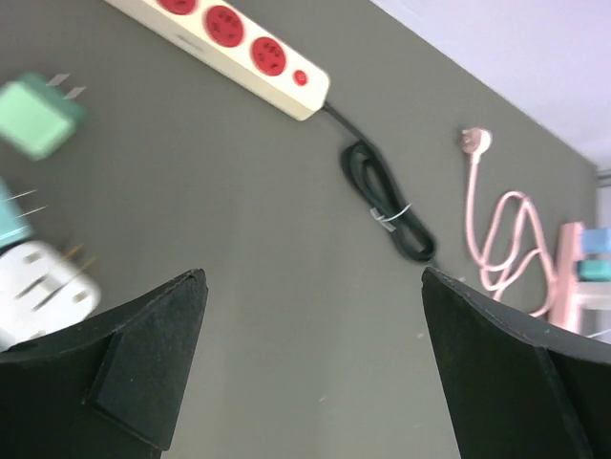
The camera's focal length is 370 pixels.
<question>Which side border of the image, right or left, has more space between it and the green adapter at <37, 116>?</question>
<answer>right</answer>
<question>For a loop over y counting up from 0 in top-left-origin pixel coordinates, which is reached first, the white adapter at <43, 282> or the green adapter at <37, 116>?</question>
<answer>the green adapter</answer>
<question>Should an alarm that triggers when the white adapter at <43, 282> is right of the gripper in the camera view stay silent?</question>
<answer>yes</answer>
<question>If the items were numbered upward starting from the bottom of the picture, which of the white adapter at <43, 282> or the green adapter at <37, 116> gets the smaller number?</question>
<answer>the white adapter</answer>
